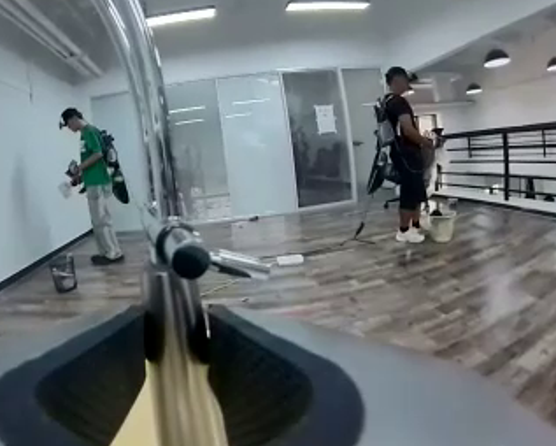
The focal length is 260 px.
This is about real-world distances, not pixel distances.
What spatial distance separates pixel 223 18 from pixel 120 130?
2743 mm

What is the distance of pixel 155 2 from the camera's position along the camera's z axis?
2.914m

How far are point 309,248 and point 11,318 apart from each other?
2.820m

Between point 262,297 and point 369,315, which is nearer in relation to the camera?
point 369,315

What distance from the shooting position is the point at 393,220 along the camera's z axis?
12.148ft

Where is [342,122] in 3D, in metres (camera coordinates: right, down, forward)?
(1.216, -1.720, 4.690)

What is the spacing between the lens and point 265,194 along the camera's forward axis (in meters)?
4.571

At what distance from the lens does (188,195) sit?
13.994 ft

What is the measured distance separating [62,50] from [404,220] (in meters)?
4.596

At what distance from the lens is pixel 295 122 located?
4.468m

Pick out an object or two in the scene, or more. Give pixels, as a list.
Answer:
- upright stem [179,439]

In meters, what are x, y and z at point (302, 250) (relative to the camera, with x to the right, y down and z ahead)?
(0.256, 0.280, 2.901)

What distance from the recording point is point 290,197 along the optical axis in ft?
15.415

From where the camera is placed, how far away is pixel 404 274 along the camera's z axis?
218.1 centimetres

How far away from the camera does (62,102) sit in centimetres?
281.9

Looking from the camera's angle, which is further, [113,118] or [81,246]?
[113,118]

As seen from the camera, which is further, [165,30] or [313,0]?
[165,30]

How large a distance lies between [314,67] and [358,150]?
163.9cm
